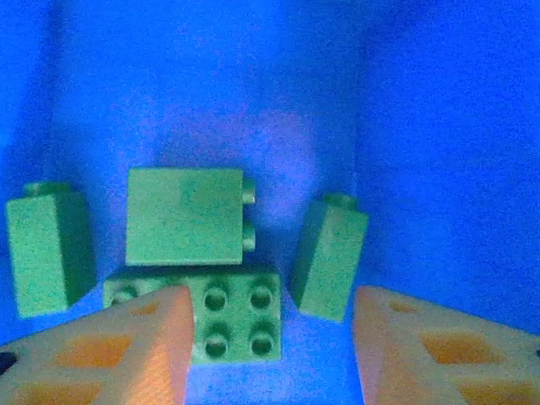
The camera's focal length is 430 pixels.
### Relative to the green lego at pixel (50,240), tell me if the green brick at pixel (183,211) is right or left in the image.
right

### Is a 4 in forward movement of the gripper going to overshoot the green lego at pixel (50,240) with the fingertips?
yes

